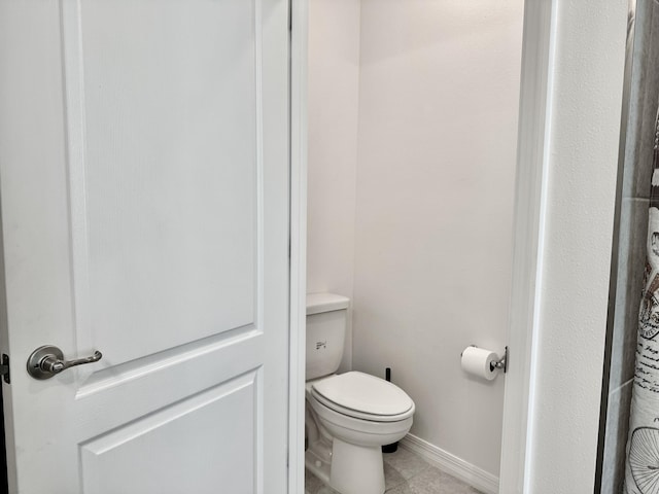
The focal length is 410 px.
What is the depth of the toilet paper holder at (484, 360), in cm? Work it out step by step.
Endpoints: (460, 362), (507, 362)
Physical size ≈ 19.9 cm
Size in the image = 507 - 460 = 47 px
Depth = focal length * physical size / size in the image = 410 * 19.9 / 47 = 173.6 cm
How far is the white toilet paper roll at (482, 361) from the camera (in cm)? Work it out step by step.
Endpoints: (460, 360), (497, 371)
Physical size ≈ 16.6 cm
Size in the image = sqrt((497 - 460)^2 + (371 - 360)^2) = 39 px
Depth = focal length * physical size / size in the image = 410 * 16.6 / 39 = 174.5 cm
